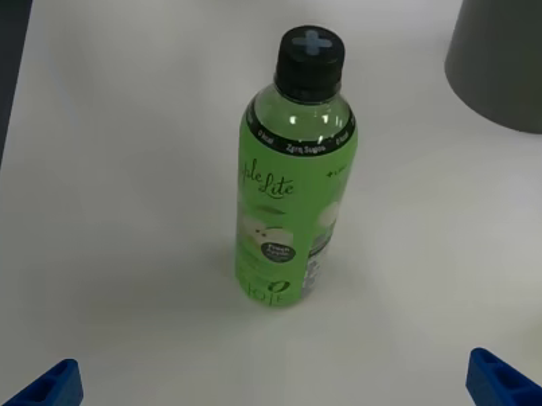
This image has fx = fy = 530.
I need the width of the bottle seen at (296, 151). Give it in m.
0.057 metres wide.
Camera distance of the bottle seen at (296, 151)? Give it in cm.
25.4 centimetres or so.
